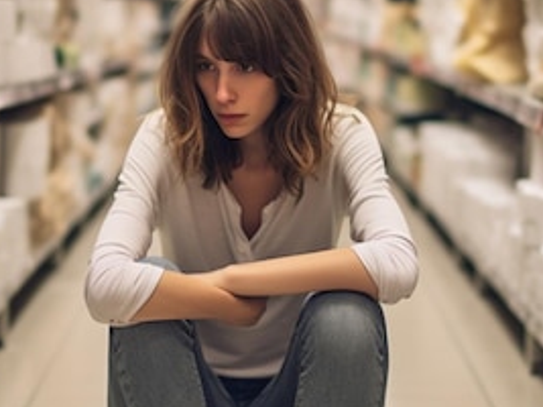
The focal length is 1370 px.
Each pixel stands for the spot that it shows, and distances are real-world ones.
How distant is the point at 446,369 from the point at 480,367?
0.11 m

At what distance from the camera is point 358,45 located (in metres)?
10.5

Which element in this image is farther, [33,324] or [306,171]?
[33,324]

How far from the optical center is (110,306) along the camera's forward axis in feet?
7.57

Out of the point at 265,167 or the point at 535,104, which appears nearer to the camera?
the point at 265,167

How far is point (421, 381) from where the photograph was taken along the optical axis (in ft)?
13.1

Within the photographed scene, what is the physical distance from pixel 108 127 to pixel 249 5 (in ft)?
16.5

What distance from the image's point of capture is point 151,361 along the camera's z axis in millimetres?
2342

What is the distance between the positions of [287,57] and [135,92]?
6447mm

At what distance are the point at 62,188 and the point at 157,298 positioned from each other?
3.14m

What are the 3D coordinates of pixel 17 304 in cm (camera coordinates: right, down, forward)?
(-92, 36, 494)

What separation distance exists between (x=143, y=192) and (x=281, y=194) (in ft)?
0.87

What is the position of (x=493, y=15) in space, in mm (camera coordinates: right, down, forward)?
(790, -671, 4903)

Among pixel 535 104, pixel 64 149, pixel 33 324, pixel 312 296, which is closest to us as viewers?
pixel 312 296

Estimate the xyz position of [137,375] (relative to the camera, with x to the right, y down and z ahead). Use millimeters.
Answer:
(-230, 295, 2356)

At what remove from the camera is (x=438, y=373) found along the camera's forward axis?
13.4 ft

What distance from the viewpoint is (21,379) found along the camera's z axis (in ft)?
13.0

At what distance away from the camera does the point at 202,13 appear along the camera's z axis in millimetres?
2475

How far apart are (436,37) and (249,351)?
3651 millimetres

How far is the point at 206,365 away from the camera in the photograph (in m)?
2.46

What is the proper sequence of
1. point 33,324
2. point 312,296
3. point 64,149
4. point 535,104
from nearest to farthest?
point 312,296
point 535,104
point 33,324
point 64,149

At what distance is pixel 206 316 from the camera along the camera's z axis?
2.36 meters

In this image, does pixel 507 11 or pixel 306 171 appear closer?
pixel 306 171
